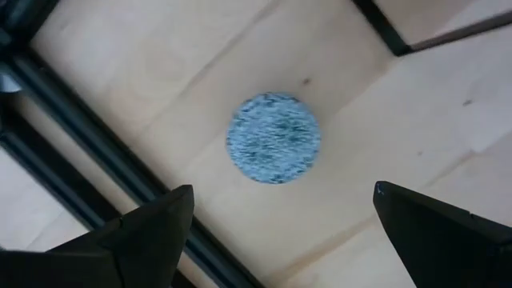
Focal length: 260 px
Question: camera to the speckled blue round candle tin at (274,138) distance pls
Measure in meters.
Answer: Estimated at 0.170 m.

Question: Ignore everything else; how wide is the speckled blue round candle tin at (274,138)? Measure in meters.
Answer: 0.060 m, roughly.

